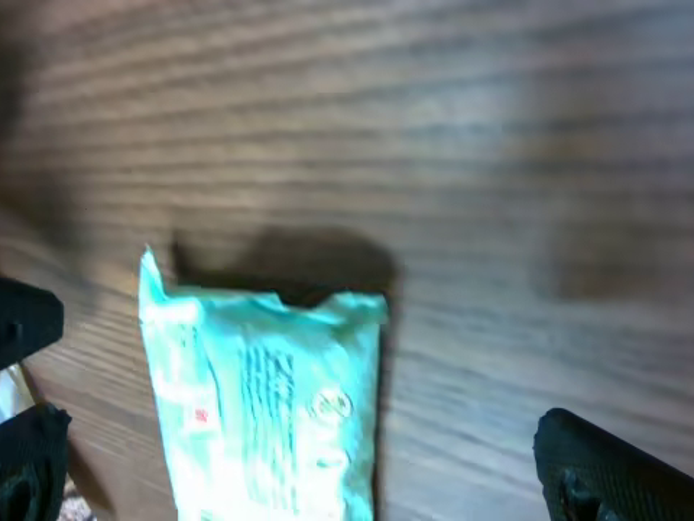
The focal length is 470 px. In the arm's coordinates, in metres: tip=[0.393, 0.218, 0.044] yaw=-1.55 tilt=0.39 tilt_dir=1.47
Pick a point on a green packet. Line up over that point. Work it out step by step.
Green packet: pixel (263, 366)
Where the gripper would land: (362, 345)
Gap right in the picture: about -0.026 m
Gap up in the picture: about -0.009 m
Picture right, in the arm's axes = (cos(yaw), sin(yaw)) = (cos(-1.55), sin(-1.55)) = (0.021, -1.000)
Picture up, in the arm's axes = (-sin(yaw), cos(yaw)) = (1.000, 0.021)
Move = gap right * picture right + gap up * picture up = -0.026 * (0.021, -1.000) + (-0.009) * (1.000, 0.021) = (-0.010, 0.026) m
Goal = tip + move = (0.393, 0.218) + (-0.010, 0.026) = (0.383, 0.244) m
Length of the move = sqrt((-0.010)^2 + 0.026^2) = 0.028 m
Lined up to begin with (within 0.02 m)? 0.028 >= 0.02, so no
